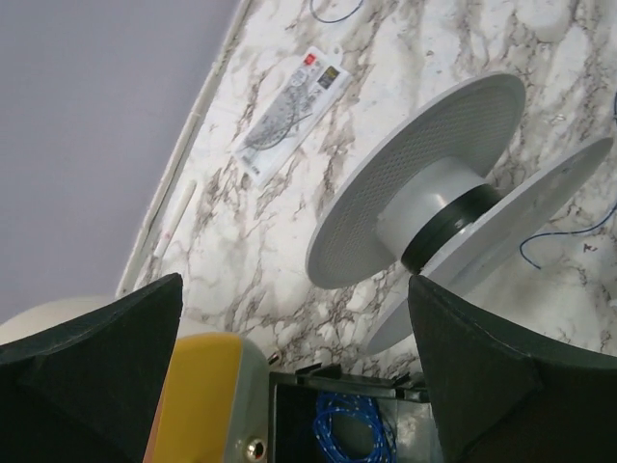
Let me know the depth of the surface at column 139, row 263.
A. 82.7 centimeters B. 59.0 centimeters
B.
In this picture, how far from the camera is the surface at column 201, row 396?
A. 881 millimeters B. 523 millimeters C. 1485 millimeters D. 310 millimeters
D.
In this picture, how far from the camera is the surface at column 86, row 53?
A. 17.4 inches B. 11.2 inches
A.
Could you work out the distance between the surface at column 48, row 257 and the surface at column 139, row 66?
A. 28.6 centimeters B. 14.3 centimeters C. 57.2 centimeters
A.
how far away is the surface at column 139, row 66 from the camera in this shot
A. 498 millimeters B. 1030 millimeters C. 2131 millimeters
A.
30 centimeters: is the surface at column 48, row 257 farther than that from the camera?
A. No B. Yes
B.
